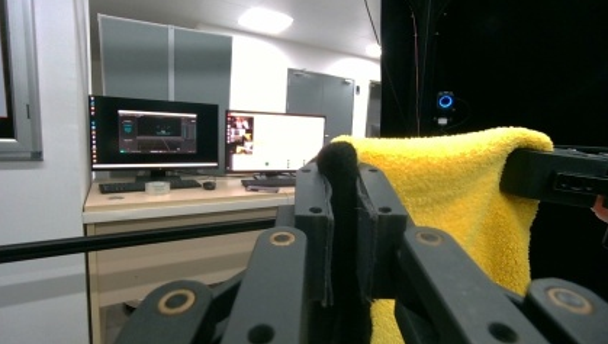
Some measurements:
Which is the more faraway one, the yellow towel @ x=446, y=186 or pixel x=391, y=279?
yellow towel @ x=446, y=186
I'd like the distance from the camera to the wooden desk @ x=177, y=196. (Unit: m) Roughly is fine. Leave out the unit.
1.4
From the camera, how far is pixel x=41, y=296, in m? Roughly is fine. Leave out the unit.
1.1
